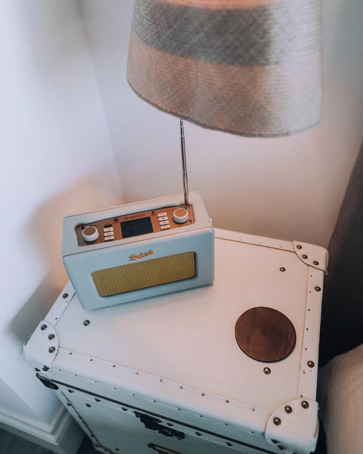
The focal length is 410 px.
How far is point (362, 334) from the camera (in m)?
0.82
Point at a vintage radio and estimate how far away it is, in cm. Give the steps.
Position in the image: (140, 248)
Edges: (66, 270), (212, 226)
Span in the image = sqrt((212 - 66)^2 + (270 - 226)^2) = 152 px
Physical span ≈ 24.6 cm
Depth = focal length * physical span / span in the image = 410 * 24.6 / 152 = 66.4 cm
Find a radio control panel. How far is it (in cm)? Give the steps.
Position in the image: (134, 225)
Edges: (76, 236), (193, 214)
Span in the image = sqrt((193 - 76)^2 + (236 - 214)^2) = 119 px
Physical span ≈ 19.0 cm
Depth = focal length * physical span / span in the image = 410 * 19.0 / 119 = 65.5 cm
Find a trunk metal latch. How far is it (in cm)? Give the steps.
Position in the image: (159, 426)
Edges: (134, 412), (184, 437)
Span in the image = sqrt((184 - 134)^2 + (437 - 412)^2) = 56 px
Physical span ≈ 9.6 cm
Depth = focal length * physical span / span in the image = 410 * 9.6 / 56 = 70.3 cm
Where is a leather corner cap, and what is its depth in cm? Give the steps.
Position in the image: (312, 255)
Edges: (293, 243), (327, 264)
Span in the image = sqrt((327 - 293)^2 + (264 - 243)^2) = 40 px
Physical span ≈ 7.3 cm
Depth = focal length * physical span / span in the image = 410 * 7.3 / 40 = 74.8 cm
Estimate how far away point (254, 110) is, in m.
0.43
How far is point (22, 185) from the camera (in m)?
0.67
